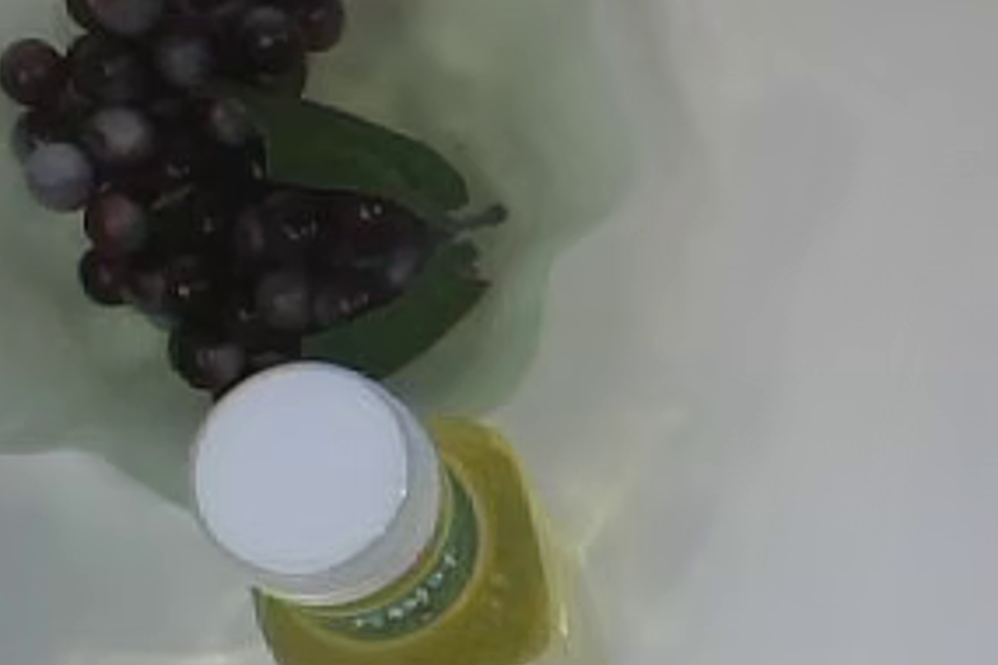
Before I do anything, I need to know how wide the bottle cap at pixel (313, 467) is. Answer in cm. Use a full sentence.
Edge to edge, the bottle cap at pixel (313, 467) spans 4.4 centimeters.

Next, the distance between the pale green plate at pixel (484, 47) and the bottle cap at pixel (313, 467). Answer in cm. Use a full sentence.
The bottle cap at pixel (313, 467) lies at a distance from the pale green plate at pixel (484, 47) of about 26.0 centimeters.

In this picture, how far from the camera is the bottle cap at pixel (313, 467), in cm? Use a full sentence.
From the lens, the bottle cap at pixel (313, 467) is about 29.5 centimeters away.

